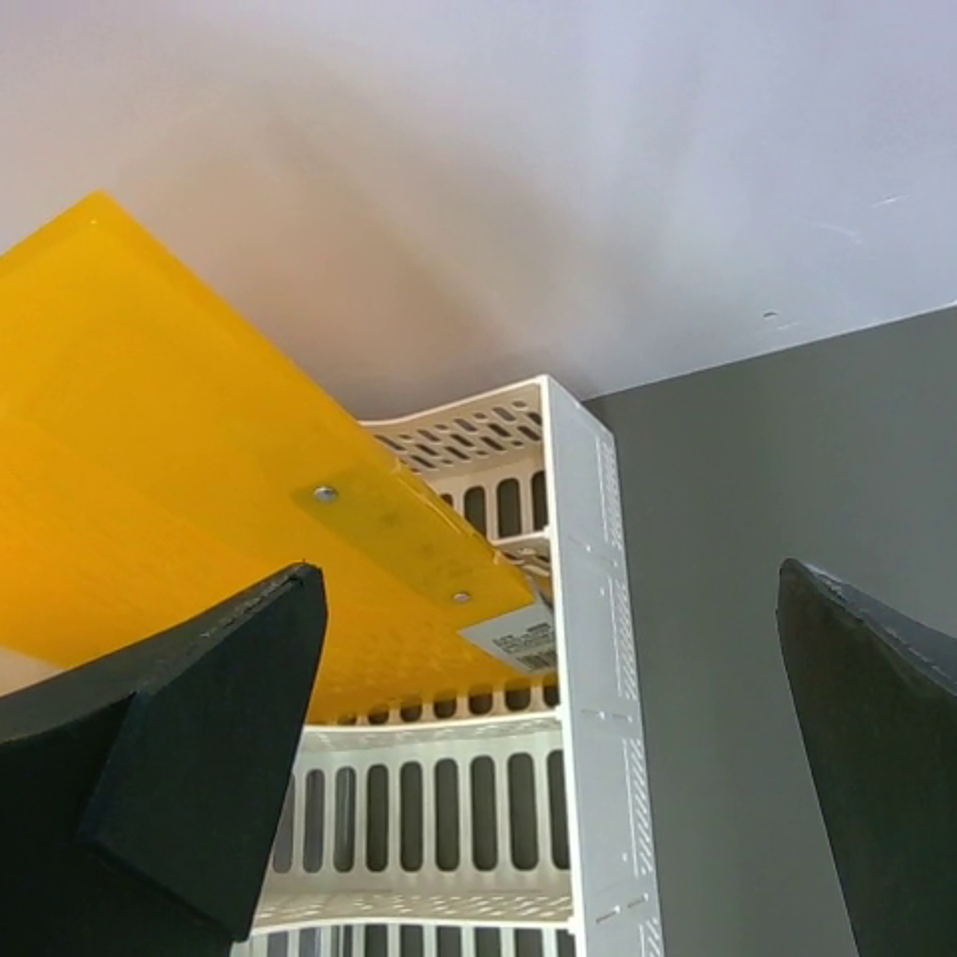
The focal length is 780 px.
Prompt: Determine whether the board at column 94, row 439 or the basket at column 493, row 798 is closer to the gripper's fingertip.
Response: Pretty sure it's the board.

